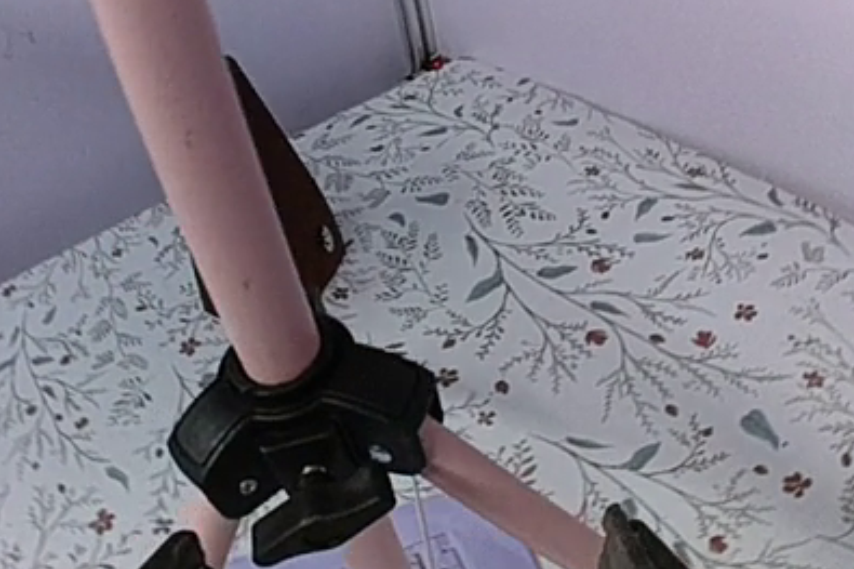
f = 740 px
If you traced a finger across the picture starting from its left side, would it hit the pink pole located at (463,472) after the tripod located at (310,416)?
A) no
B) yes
B
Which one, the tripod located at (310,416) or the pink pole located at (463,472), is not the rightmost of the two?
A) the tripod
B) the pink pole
A
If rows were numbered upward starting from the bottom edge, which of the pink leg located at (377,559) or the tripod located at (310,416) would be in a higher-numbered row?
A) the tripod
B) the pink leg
A
